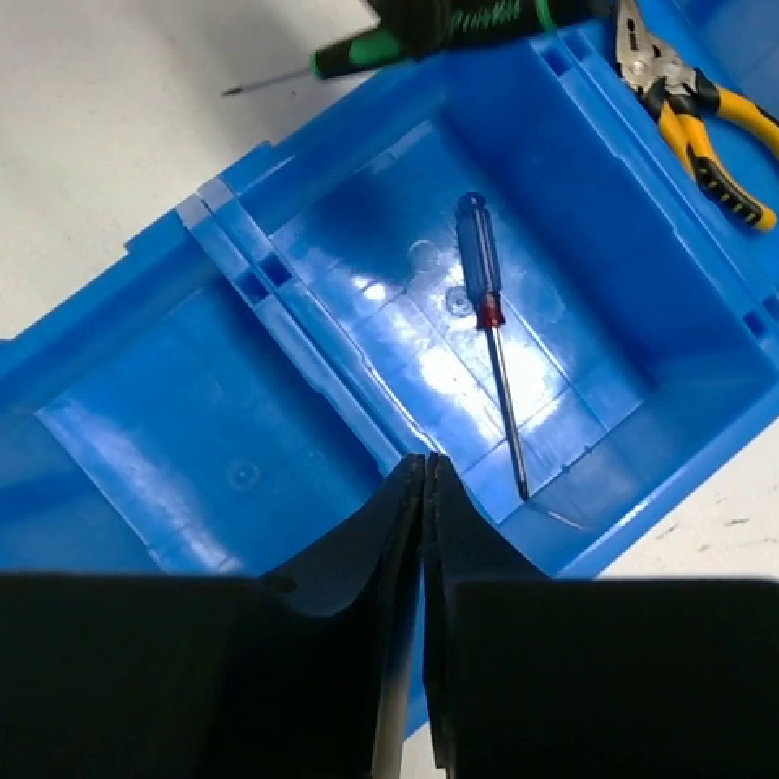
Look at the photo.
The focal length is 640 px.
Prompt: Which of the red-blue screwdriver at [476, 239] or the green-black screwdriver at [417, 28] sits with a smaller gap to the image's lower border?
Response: The red-blue screwdriver.

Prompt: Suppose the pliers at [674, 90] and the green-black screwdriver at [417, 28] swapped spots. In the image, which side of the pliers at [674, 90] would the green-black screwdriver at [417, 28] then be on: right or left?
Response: Right.

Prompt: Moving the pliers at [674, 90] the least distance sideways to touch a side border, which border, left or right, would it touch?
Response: Right.

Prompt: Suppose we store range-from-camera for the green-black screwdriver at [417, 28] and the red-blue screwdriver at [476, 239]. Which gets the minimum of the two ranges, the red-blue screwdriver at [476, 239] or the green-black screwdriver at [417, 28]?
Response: The green-black screwdriver.

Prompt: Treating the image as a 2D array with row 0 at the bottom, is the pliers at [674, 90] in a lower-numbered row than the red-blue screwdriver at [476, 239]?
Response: No.

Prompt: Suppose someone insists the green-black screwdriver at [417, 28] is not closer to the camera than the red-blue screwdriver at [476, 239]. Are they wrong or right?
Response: Wrong.

